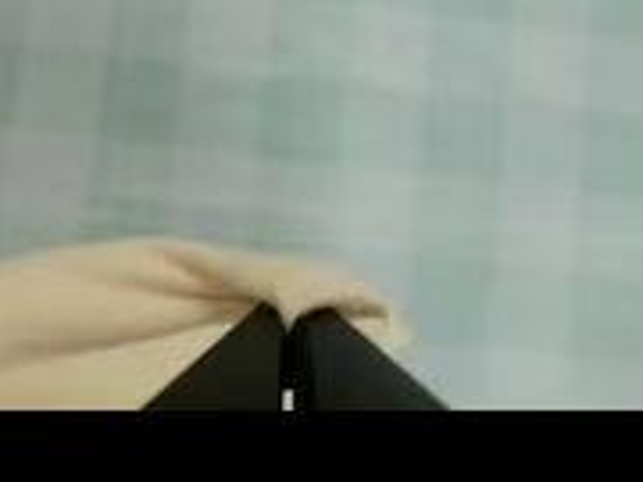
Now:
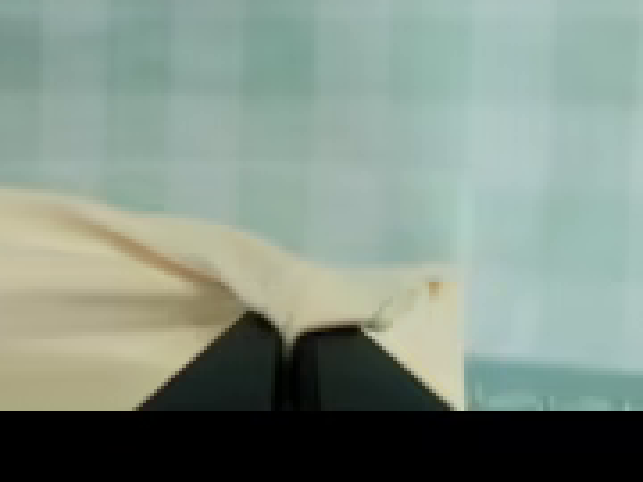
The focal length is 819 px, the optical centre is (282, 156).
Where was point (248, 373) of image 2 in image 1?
on the gripper
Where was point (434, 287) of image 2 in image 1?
out of view
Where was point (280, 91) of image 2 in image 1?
hidden
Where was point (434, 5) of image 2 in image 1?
[454, 247]
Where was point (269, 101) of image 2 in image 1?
hidden
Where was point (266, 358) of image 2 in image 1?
on the gripper
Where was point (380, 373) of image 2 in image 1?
on the gripper
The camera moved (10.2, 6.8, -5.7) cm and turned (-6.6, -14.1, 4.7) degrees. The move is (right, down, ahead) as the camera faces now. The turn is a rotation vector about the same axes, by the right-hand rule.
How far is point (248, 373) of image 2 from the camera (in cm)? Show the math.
In image 1: it moves with the camera, so can't triangulate
Estimated depth ≈ 14.6 cm
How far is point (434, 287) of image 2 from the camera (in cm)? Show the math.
In image 1: out of view, so can't triangulate
Estimated depth ≈ 42.5 cm
